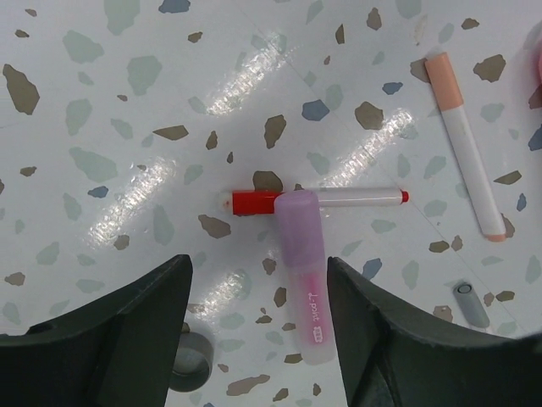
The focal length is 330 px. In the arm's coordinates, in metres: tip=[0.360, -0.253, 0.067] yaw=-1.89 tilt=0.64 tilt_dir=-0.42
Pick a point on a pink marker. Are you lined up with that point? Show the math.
Pink marker: pixel (296, 208)
Spot straight below the gripper: (255, 228)
Gap right in the image: about 0.021 m
Gap up in the image: about 0.017 m
Image right, in the arm's axes = (cos(yaw), sin(yaw)) = (cos(-1.89), sin(-1.89)) = (-0.314, -0.949)
Image up, in the arm's axes = (-sin(yaw), cos(yaw)) = (0.949, -0.314)
Move = gap right * image right + gap up * image up = 0.021 * (-0.314, -0.949) + 0.017 * (0.949, -0.314) = (0.010, -0.025) m
Target = tip + move = (0.360, -0.253) + (0.010, -0.025) = (0.370, -0.278) m
Length of the move = sqrt(0.010^2 + (-0.025)^2) = 0.027 m
Lined up (within 0.02 m)? 0.027 >= 0.02, so no
